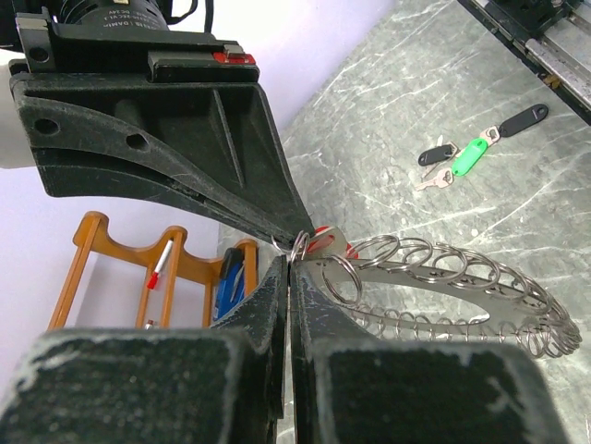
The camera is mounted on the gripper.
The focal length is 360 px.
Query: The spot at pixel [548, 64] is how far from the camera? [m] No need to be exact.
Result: 0.39 meters
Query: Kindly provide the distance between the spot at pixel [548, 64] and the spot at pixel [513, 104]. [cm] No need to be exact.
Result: 5 centimeters
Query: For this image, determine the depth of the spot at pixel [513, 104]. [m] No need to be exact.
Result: 0.40 meters
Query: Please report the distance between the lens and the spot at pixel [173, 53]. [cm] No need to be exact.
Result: 16 centimeters
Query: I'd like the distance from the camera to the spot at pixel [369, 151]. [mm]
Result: 574 millimeters
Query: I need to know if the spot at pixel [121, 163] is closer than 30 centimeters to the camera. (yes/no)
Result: yes
